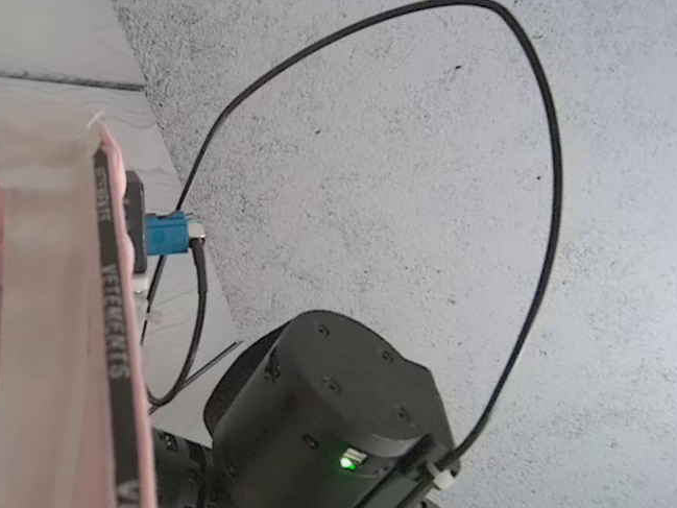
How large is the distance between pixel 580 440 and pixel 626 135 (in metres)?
0.254

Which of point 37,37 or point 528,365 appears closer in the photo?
point 37,37

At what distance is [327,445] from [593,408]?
536 mm

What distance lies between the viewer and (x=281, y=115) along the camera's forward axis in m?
0.669

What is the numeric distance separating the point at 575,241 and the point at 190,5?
15.16 inches

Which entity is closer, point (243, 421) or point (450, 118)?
point (243, 421)

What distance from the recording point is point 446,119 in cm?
67.4

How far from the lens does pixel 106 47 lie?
2.064ft

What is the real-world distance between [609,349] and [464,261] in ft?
0.457

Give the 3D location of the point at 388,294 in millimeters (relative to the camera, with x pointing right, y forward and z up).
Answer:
(38, 701, -37)

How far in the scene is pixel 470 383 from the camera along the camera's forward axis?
717 millimetres

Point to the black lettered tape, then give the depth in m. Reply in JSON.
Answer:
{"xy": [117, 335], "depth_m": 0.093}

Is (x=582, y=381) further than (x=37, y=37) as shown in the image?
Yes

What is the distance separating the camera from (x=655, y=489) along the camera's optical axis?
2.421 ft

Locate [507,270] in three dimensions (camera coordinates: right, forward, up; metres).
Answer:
(0.135, 0.699, -0.016)

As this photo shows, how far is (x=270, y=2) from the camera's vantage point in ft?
2.132

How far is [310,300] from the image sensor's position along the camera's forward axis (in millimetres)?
698

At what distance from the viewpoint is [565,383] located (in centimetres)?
71.9
